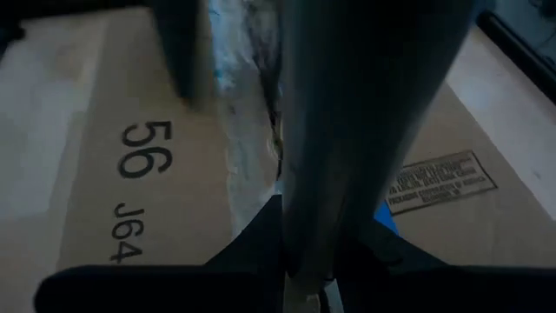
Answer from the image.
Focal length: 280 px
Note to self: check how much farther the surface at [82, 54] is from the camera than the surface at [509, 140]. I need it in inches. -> 2.4 inches
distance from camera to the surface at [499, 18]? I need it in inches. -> 17.1 inches
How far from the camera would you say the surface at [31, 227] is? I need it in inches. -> 10.6 inches
